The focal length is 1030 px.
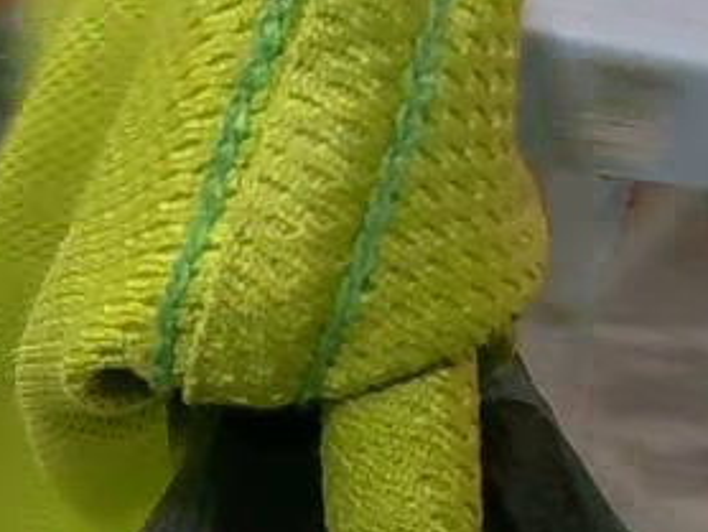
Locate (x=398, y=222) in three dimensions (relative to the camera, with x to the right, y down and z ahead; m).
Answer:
(0.003, -0.003, 0.062)

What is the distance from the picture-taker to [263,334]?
6.0 centimetres

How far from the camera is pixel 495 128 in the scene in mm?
65

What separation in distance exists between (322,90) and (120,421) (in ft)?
0.096

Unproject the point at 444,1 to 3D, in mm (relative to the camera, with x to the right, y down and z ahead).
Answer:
(5, -16, 63)

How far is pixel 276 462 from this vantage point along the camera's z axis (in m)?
0.065

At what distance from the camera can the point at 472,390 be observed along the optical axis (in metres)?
0.064

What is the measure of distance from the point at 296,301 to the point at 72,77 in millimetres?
53

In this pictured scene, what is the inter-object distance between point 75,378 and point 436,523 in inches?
1.03

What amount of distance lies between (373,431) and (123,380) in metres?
0.018

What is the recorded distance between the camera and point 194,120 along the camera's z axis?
0.063 metres

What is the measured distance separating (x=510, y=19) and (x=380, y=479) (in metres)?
0.029

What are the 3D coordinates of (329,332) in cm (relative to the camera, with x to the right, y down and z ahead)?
(-0.1, 0.4, 6.1)

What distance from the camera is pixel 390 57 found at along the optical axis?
62 millimetres

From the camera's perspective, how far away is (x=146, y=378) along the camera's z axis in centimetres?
6.3

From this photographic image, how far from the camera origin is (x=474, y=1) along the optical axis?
0.064 meters

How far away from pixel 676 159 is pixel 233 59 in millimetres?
308

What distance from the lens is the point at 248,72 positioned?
62 mm
